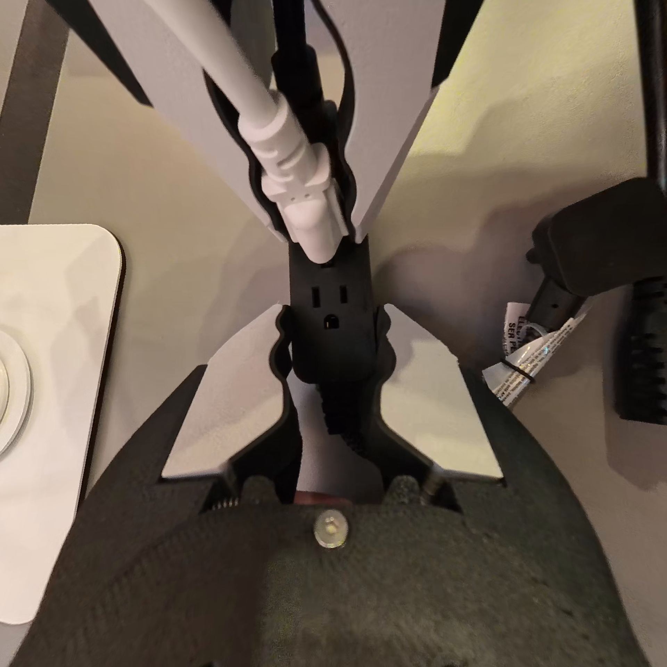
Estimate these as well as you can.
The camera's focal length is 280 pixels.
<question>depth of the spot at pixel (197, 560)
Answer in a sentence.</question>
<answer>The camera is separated from the spot at pixel (197, 560) by 1.8 inches.</answer>
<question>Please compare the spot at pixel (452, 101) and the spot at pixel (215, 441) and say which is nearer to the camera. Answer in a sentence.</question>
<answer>Between the spot at pixel (452, 101) and the spot at pixel (215, 441), the lens is nearest to the spot at pixel (215, 441).</answer>
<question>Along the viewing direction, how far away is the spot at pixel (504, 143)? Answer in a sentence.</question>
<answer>The image puts the spot at pixel (504, 143) at a depth of 5.9 inches.</answer>
